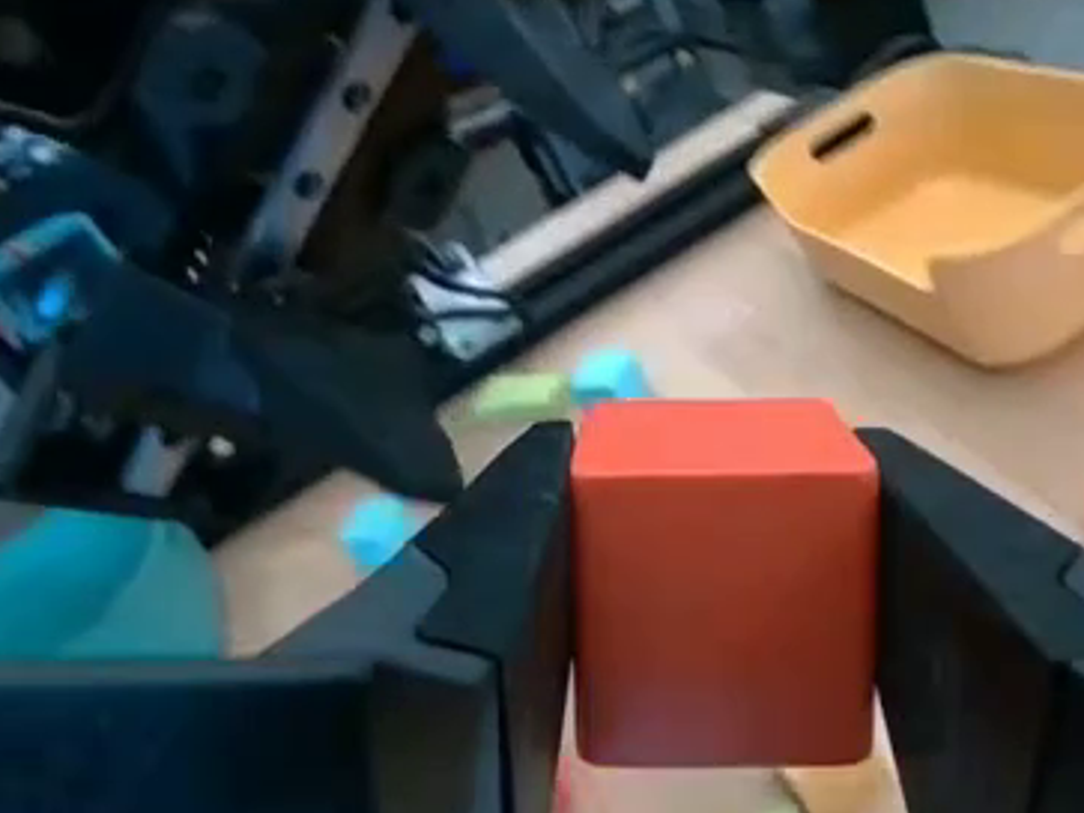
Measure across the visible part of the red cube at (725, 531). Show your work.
Real span ≈ 3.8 cm
Opposite edges: (725, 402), (725, 766)
Span in pixels = 766 - 402 = 364 px
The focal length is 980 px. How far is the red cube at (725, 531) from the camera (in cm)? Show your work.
Distance = focal length · real span / span in pixels = 980 · 3.8 / 364 = 10.2 cm
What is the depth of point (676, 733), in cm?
9.6
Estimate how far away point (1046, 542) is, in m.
0.08
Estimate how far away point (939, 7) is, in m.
3.12
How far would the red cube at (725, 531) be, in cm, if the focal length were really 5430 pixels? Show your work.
Distance = focal length · real span / span in pixels = 5430 · 3.8 / 364 = 56.7 cm
